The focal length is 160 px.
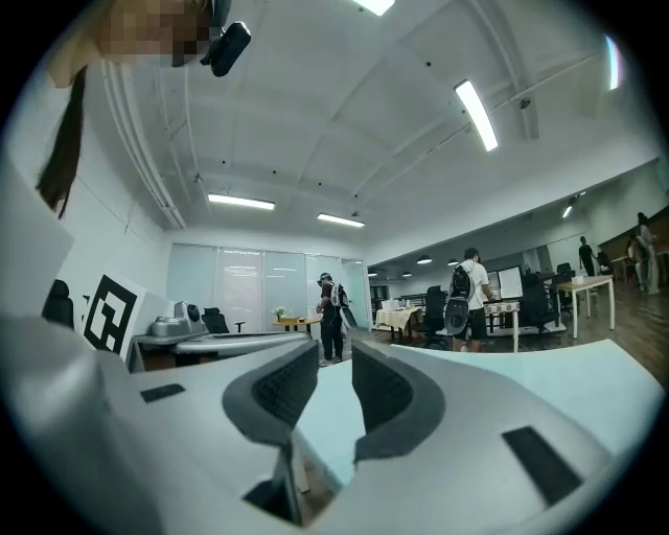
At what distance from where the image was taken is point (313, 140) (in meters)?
2.31

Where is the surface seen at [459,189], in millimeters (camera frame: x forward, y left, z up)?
(2633, -2695, 1623)

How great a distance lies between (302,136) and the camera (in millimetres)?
2205

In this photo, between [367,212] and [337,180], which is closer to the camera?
[337,180]

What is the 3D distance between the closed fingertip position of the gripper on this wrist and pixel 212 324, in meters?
3.31

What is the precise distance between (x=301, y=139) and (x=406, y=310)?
12.149 ft

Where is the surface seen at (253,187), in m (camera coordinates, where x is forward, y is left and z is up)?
(3.027, 1.736, 1.710)

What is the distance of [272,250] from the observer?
146.36 inches

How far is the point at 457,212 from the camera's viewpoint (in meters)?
2.73

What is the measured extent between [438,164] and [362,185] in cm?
180.8

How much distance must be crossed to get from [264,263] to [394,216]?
3689mm

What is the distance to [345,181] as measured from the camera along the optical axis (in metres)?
3.39

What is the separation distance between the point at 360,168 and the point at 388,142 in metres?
0.81

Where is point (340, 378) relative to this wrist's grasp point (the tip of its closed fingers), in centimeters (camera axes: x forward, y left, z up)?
(46.2, -3.7, -41.5)

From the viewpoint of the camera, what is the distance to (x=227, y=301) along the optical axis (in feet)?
9.78

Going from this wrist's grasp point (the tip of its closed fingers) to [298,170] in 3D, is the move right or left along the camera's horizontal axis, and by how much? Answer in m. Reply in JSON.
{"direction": "left", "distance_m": 0.711}

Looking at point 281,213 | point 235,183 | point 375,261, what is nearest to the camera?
point 235,183

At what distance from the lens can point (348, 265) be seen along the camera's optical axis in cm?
504.1

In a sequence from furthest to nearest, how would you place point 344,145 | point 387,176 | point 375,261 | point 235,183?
point 375,261, point 387,176, point 235,183, point 344,145

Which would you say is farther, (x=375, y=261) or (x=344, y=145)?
(x=375, y=261)

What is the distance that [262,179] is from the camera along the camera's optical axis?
2863 millimetres

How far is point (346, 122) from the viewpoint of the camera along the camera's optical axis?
2006 millimetres

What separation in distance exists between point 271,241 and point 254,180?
4.942ft

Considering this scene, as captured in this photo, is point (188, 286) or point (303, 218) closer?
point (188, 286)

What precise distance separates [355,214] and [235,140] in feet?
8.83

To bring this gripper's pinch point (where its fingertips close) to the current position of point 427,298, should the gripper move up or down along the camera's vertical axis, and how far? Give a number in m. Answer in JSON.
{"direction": "down", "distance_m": 0.584}

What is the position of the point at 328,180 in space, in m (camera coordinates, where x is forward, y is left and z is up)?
(3.315, 0.095, 1.940)
